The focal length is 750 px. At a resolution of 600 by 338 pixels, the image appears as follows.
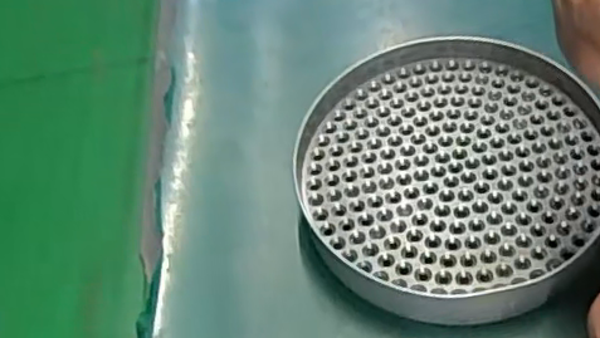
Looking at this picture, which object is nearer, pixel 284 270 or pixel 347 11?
pixel 284 270

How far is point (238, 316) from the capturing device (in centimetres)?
25.7

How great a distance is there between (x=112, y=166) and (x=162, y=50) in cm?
5.4

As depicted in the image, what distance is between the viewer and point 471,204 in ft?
0.85

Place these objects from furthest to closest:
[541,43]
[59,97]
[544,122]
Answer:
[59,97]
[541,43]
[544,122]

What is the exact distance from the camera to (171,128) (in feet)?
1.01

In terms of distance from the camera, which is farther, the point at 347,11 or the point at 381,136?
the point at 347,11

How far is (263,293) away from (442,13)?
15.9cm

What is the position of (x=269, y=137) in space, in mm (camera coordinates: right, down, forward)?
(-12, -13, 307)

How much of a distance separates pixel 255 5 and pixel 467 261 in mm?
175

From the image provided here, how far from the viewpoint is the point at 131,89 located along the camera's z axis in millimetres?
347

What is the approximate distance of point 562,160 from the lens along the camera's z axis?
0.26 meters

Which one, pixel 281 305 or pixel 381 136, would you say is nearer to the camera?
pixel 281 305

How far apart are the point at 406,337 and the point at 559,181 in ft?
0.25

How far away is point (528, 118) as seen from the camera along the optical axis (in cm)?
27.8

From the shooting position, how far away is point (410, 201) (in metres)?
0.26

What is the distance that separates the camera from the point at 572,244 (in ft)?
0.80

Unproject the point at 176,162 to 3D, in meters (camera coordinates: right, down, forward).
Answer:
(-0.047, -0.003, 0.300)

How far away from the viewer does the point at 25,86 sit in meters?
0.36

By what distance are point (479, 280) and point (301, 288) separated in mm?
61

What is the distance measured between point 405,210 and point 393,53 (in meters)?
0.07

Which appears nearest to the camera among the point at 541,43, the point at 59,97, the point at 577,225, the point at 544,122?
the point at 577,225

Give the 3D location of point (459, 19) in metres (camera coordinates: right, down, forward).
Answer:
(0.073, -0.069, 0.335)
